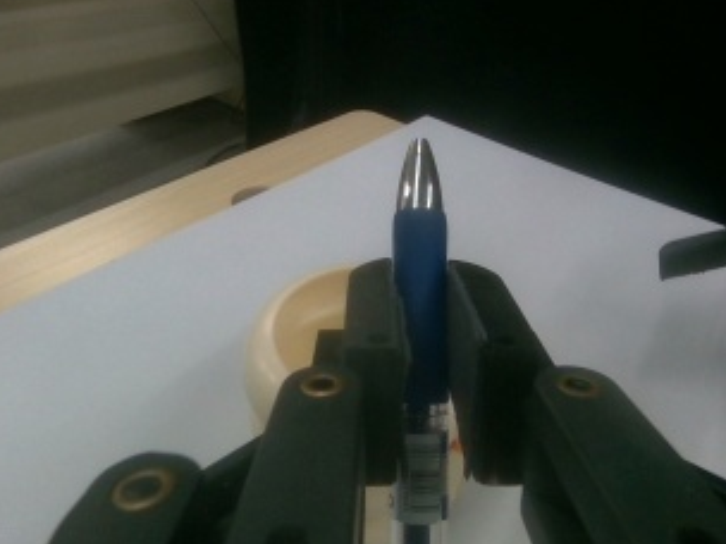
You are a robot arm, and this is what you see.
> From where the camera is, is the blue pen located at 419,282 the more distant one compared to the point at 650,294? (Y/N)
N
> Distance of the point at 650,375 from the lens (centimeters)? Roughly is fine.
Approximately 33 cm
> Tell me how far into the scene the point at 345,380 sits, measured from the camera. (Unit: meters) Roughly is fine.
Approximately 0.07 m
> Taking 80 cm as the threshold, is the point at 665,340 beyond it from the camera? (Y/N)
N
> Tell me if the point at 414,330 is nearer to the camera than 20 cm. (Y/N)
Y
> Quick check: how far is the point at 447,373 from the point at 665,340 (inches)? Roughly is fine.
Approximately 13 in
